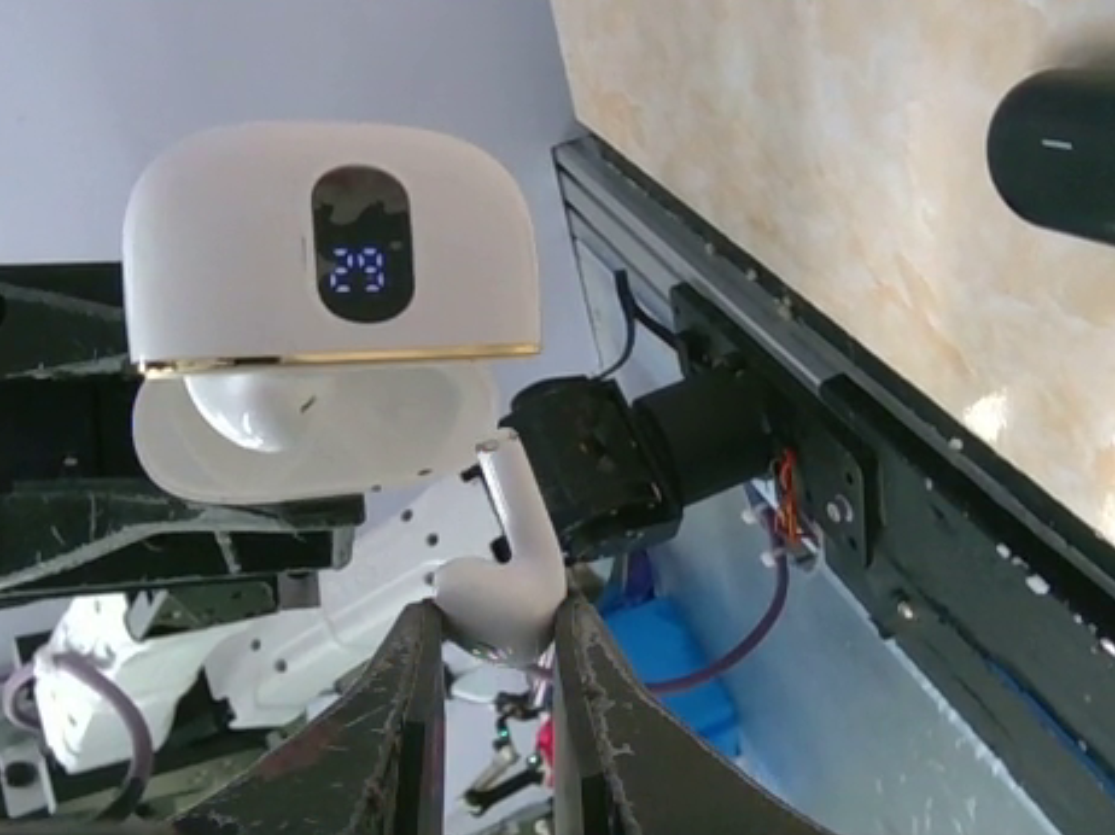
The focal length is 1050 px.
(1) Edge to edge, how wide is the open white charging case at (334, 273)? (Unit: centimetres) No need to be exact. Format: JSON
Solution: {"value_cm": 5}
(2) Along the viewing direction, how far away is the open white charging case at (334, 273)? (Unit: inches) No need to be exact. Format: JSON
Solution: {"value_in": 5}
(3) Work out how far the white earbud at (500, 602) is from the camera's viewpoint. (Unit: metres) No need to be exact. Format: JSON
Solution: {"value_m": 0.14}
